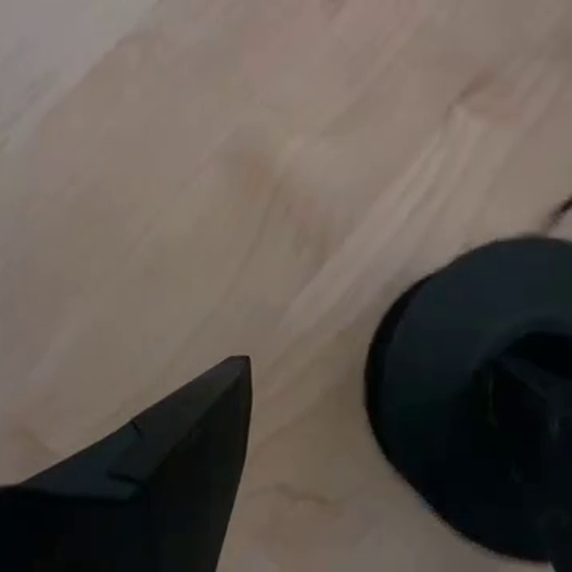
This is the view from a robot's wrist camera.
Give me the in-plane correction for aiming the gripper at the round black disc seen at (528, 343). Measure in millimetres. A rough figure will do.
=> Before approaching the round black disc seen at (528, 343), the arm must first move 32 millimeters to the right and 9 millimeters up.
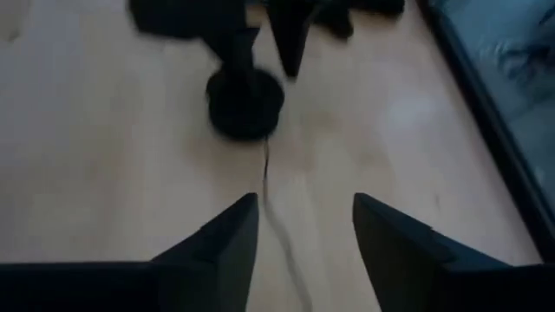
Give me the in-plane correction for aiming the gripper at the disc seen at (244, 103). Measure in millimetres. A rough figure will do.
=> Before approaching the disc seen at (244, 103), the arm must first move 44 millimeters to the left and 10 millimeters up.
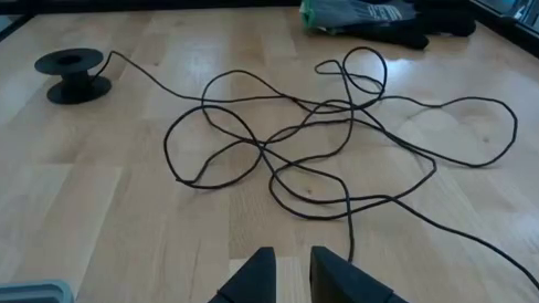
Give me the in-plane correction for aiming the gripper at the disc. Measure in millimetres. A rough figure will do.
=> Before approaching the disc, the arm must first move 202 millimeters to the left and 45 millimeters up.
